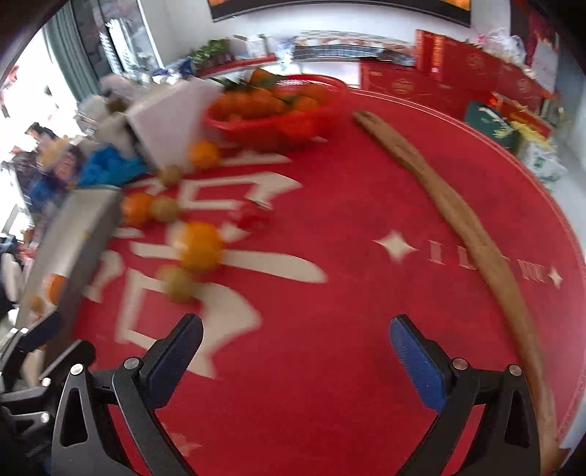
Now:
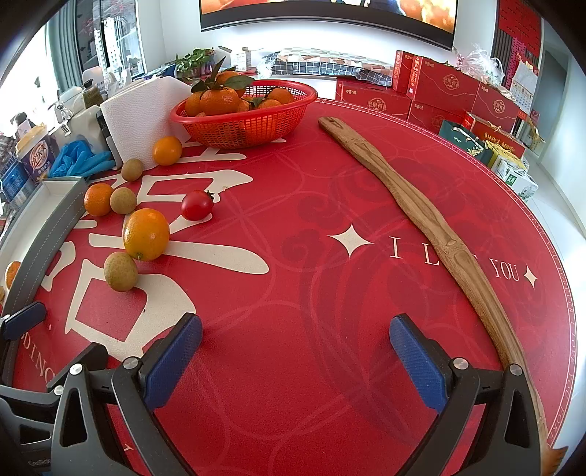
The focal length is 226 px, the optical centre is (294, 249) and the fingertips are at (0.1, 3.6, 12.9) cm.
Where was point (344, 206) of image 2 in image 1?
[387, 210]
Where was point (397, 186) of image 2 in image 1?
[436, 188]
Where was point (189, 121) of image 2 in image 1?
[227, 126]
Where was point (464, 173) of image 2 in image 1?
[495, 167]
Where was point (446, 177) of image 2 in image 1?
[478, 172]
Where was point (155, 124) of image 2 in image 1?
[187, 128]
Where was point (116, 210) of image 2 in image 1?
[159, 219]
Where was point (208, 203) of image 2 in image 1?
[258, 212]
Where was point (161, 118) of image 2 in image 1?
[193, 122]
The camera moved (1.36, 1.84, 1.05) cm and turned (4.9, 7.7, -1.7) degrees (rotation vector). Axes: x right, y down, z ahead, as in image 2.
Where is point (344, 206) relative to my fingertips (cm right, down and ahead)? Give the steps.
Same point in image 1: (387, 210)
Lens distortion: small
Without the rotation = (387, 210) rotated by (-4.9, -7.7, 1.7) degrees = (353, 233)
Disparity in y = 233 - 206 = 27 px
Pixels from centre = 233 - 249 = -16 px
Depth = (focal length * move down - pixels from centre * move ahead) / disparity = (226 * 1.84 - (-16) * 1.05) / 27 = (415.84 - (-16.8)) / 27 = 432.64 / 27 = 16.0 cm
Right of the camera: about 3.6 cm
Down from the camera: about -3.2 cm
From the fingertips = (right, down, depth) - fingertips = (3.6, -3.2, 16.0) - (0.1, 3.6, 12.9) = (3.5, -6.8, 3.1) cm
Between the fingers? no
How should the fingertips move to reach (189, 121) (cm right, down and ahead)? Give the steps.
Same point in image 1: (227, 126)
Lens distortion: too large to triangulate
Depth by eye: about 16.3 cm
Right of the camera: about -9.4 cm
Down from the camera: about -11.6 cm
From the fingertips = (right, down, depth) - fingertips = (-9.4, -11.6, 16.3) - (0.1, 3.6, 12.9) = (-9.5, -15.2, 3.4) cm
Between the fingers? no
